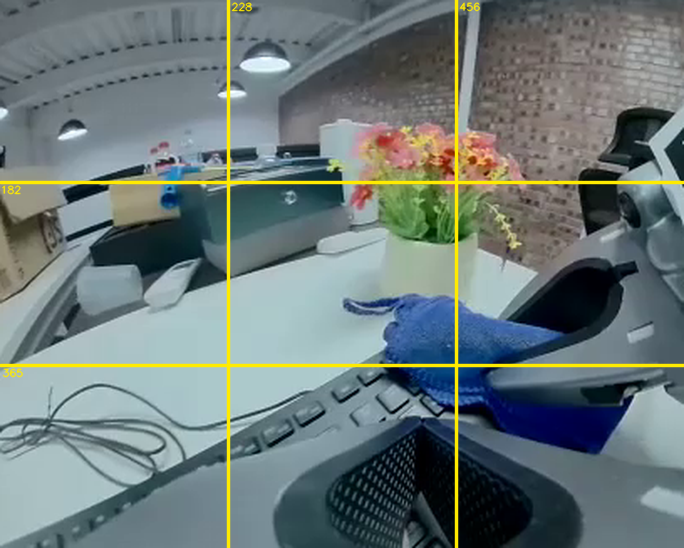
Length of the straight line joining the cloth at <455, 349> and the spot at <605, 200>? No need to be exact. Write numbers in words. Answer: eight hundred ninety-three millimetres
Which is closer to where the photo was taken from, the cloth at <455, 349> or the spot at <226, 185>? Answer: the cloth at <455, 349>
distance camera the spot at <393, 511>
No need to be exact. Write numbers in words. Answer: sixty-six millimetres
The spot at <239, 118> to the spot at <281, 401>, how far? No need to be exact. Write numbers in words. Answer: five thousand nine hundred four millimetres
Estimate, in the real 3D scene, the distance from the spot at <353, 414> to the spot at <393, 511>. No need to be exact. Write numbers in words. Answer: sixty-six millimetres
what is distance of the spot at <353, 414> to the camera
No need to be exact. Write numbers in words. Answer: one hundred thirty-one millimetres
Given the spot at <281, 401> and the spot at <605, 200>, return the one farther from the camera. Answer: the spot at <605, 200>
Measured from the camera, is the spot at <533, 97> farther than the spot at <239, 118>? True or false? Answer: false
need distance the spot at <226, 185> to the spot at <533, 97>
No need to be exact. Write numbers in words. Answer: two thousand one hundred thirteen millimetres
